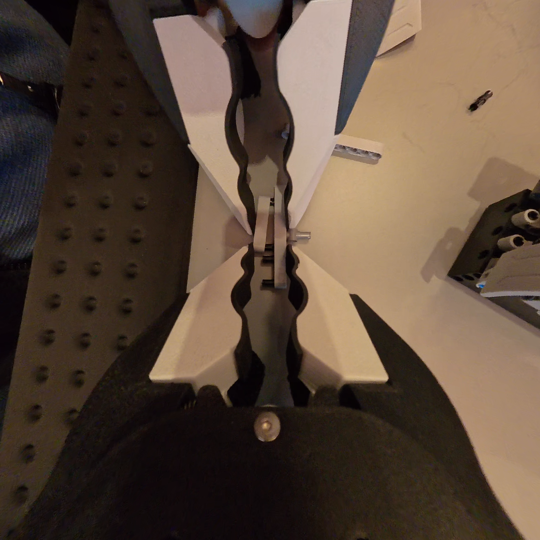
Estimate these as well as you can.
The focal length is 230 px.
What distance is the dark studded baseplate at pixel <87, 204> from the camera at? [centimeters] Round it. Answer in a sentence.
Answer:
Measured from the camera, the dark studded baseplate at pixel <87, 204> is 15 centimeters away.
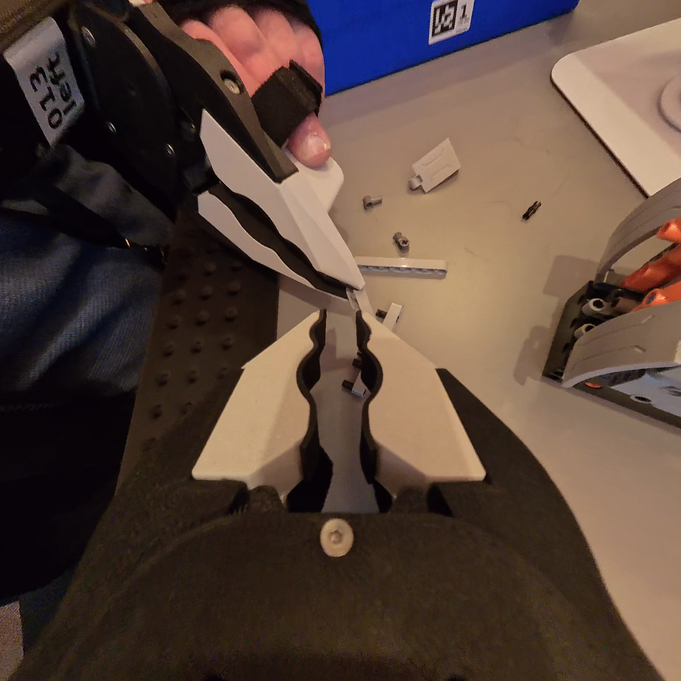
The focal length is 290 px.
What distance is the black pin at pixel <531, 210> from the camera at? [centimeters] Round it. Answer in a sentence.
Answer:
Measured from the camera, the black pin at pixel <531, 210> is 21 centimeters away.
